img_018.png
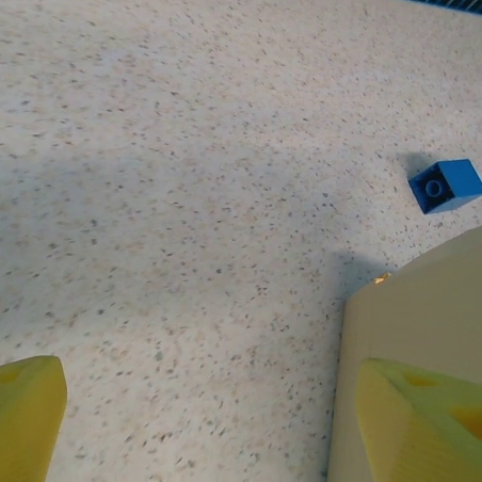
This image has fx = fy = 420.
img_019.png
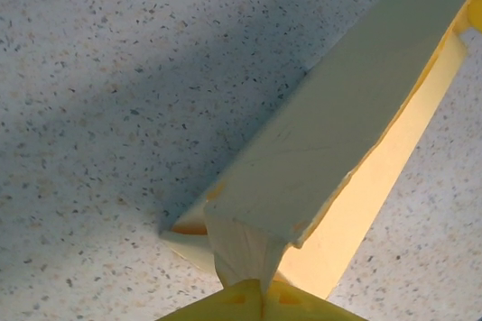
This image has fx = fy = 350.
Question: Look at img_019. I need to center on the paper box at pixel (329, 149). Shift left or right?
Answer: right

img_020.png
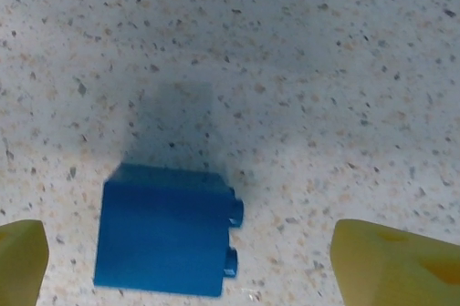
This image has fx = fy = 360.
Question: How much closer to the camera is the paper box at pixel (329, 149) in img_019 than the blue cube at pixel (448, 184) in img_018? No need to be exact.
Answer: 21 centimetres

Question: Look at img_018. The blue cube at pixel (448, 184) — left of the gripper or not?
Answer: nope

